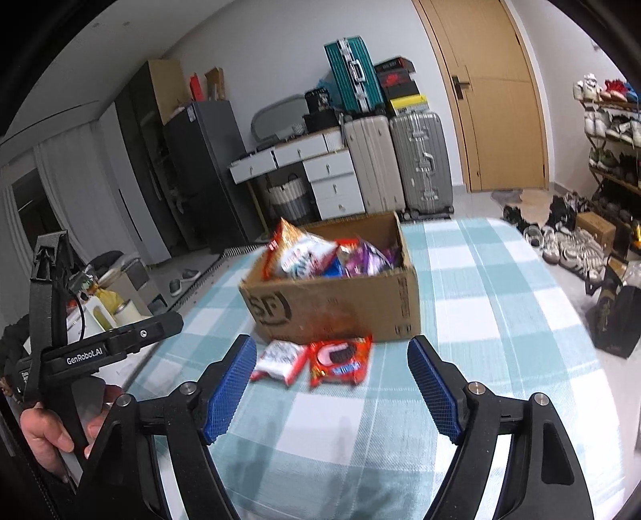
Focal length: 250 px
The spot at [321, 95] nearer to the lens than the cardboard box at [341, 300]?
No.
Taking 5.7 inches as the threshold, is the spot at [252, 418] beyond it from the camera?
Yes.
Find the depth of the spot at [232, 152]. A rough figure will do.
85 inches.
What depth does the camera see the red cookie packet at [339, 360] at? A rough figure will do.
11 inches.
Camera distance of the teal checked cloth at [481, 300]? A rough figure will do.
13 inches.
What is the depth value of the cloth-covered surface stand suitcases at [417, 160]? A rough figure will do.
64 inches.
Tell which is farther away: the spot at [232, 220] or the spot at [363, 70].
The spot at [232, 220].
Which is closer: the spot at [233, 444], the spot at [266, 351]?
The spot at [233, 444].
